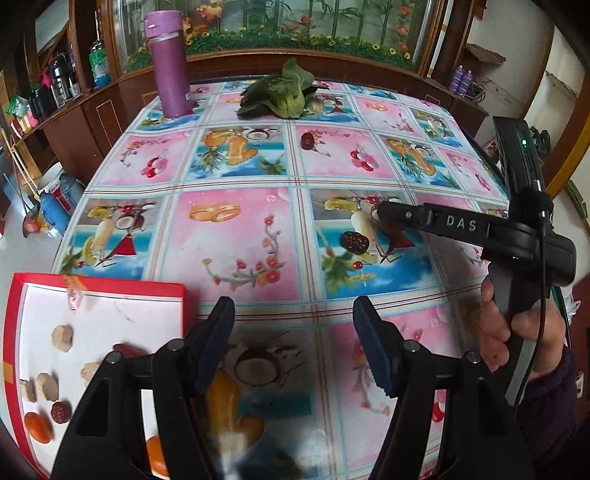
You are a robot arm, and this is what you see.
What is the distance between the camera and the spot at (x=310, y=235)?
21.5 cm.
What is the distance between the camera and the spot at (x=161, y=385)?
5.2 cm.
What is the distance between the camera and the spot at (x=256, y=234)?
21.0 cm.
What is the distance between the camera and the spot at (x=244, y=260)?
19.5 cm.
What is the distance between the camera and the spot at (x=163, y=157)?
26.6 cm.
